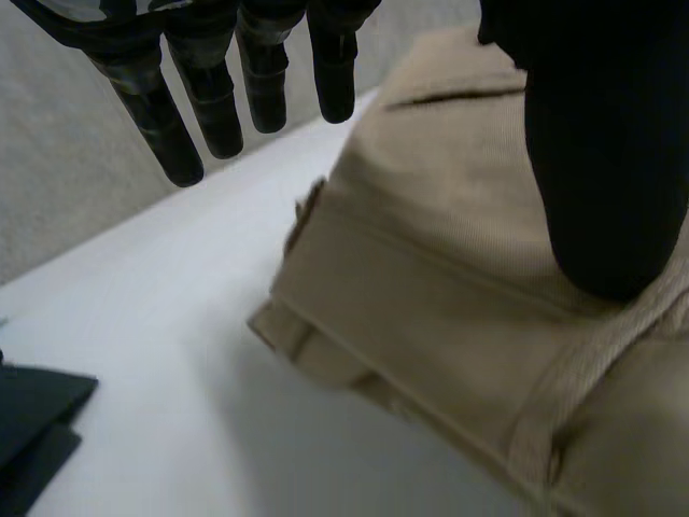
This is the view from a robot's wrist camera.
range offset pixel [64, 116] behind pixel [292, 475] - 35.3cm
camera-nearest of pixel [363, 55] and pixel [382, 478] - Pixel [382, 478]
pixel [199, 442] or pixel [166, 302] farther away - Pixel [166, 302]
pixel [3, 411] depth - 18.6cm
